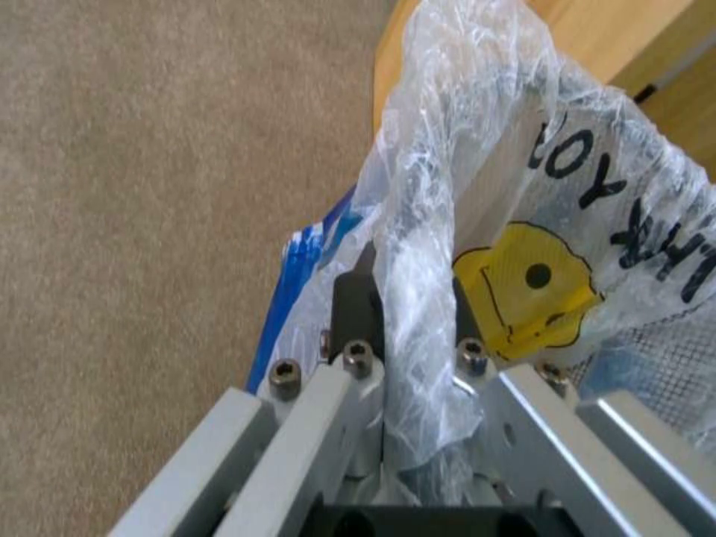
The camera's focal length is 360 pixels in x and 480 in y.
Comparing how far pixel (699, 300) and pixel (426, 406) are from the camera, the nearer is pixel (426, 406).
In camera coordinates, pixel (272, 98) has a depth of 566 mm.
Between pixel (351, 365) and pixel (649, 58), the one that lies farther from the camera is pixel (649, 58).
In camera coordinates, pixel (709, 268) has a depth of 176 mm.
